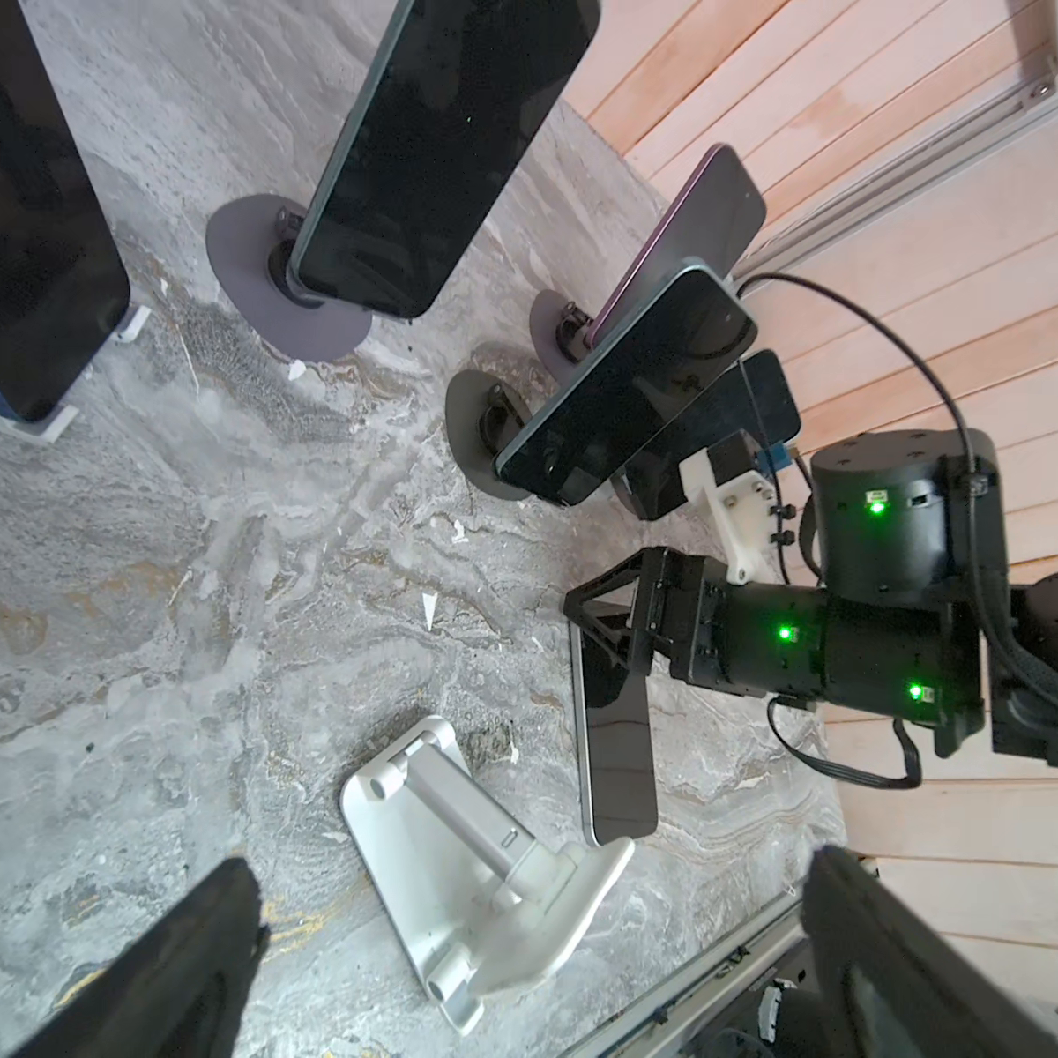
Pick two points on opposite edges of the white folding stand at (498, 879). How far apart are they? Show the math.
Actual span ≈ 10.9 cm
Endpoints: (391, 745), (564, 961)
Span in the image = √((564 − 391)² + (961 − 745)²) = 277 px
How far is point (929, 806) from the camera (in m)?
0.66
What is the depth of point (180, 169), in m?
0.28
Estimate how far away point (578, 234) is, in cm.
53.8
